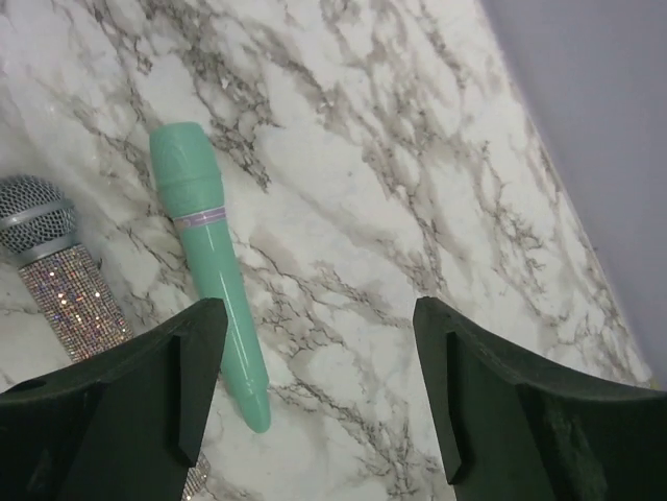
In a copy of this image mirrored top-to-bottom, is the glittery silver microphone seen at (58,271) to the right or left of the teal microphone seen at (189,177)?
A. right
B. left
B.
A stop to keep the glittery silver microphone seen at (58,271) from being shoved away by the gripper should go on which side of the glittery silver microphone seen at (58,271), left or right, in the camera's view?
A. right
B. left
B.
Scanning this photo from bottom to top, which of the teal microphone seen at (189,177) or the glittery silver microphone seen at (58,271) do you reach last?
A. the teal microphone
B. the glittery silver microphone
A.
To push the teal microphone seen at (189,177) out of the shot without it ever being centred, should the camera turn right or left?
A. left
B. right
B.
